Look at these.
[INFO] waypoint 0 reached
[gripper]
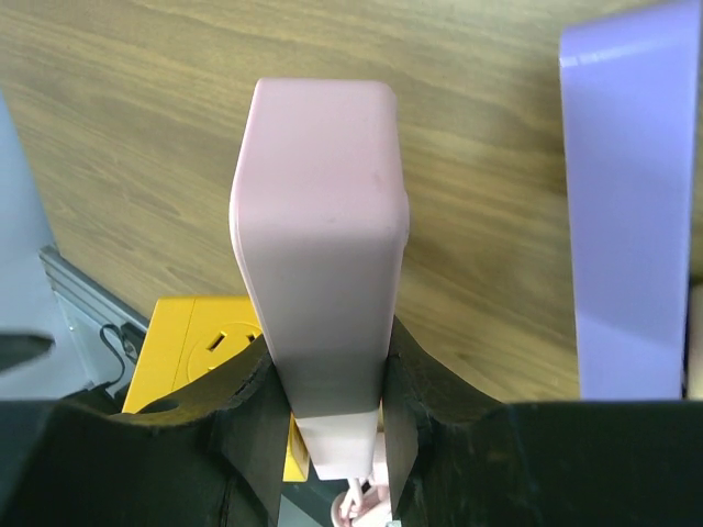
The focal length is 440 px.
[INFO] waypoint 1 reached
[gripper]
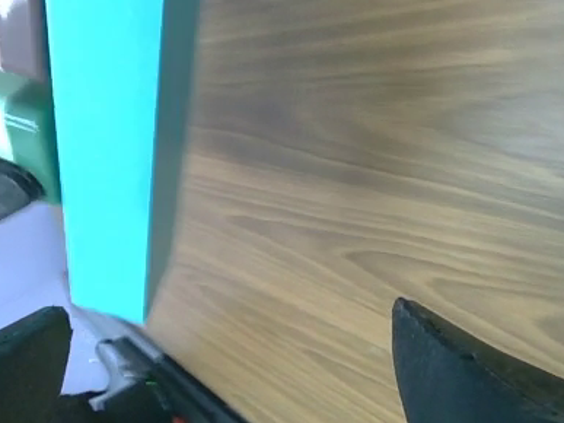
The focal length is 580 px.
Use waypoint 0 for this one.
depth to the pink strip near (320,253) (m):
0.075
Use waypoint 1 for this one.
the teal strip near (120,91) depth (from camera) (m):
0.158
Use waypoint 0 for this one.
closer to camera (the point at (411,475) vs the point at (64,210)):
point at (411,475)
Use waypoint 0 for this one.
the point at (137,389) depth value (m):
0.147
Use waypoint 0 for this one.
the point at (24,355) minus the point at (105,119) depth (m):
-0.174
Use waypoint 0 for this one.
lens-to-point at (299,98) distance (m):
0.085
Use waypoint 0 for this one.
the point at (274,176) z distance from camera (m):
0.072
